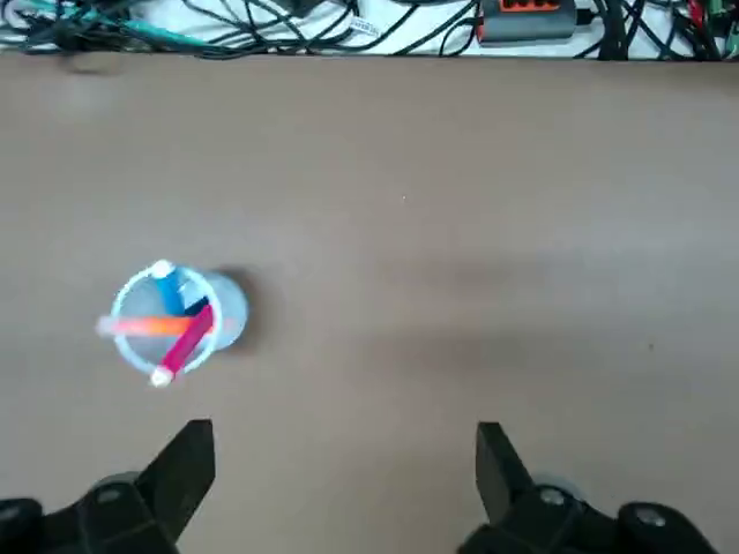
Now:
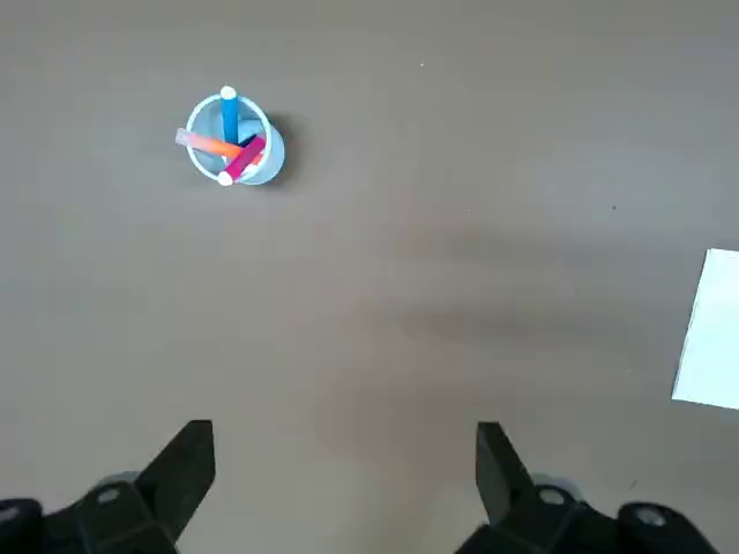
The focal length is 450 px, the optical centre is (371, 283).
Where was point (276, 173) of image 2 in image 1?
[238, 335]
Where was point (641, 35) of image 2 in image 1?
[651, 143]
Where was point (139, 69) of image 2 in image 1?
[71, 226]
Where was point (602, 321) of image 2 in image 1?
[656, 478]
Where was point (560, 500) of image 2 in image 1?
on the gripper
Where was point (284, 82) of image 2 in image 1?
[242, 227]
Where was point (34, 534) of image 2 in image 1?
on the gripper
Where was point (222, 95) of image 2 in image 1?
[155, 271]
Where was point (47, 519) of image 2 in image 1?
on the gripper
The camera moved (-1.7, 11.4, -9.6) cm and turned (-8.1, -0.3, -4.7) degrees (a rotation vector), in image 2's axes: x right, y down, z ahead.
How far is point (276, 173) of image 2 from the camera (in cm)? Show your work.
In image 1: (238, 335)
Lens distortion: small
With the camera's turn undone = (238, 335) rotated by (8.1, 0.3, 4.7) degrees = (240, 260)
Disparity in y = 260 - 173 = 87 px
Pixels from centre = 260 - 283 = -23 px
Depth = (focal length * move down - pixels from centre * move ahead) / disparity = (450 * 11.4 - (-23) * (-9.6)) / 87 = (5130 - 220.8) / 87 = 4909.2 / 87 = 56.4 cm
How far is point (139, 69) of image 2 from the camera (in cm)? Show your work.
In image 1: (71, 226)
Lens distortion: small
With the camera's turn undone = (71, 226) rotated by (8.1, 0.3, 4.7) degrees = (73, 135)
Disparity in x = 73 - 139 = -66 px
Pixels from centre = 73 - 371 = -298 px
Depth = (focal length * move right - pixels from centre * move ahead) / disparity = (450 * (-1.7) - (-298) * (-9.6)) / (-66) = (-765 - 2860.8) / (-66) = -3625.8 / (-66) = 54.9 cm
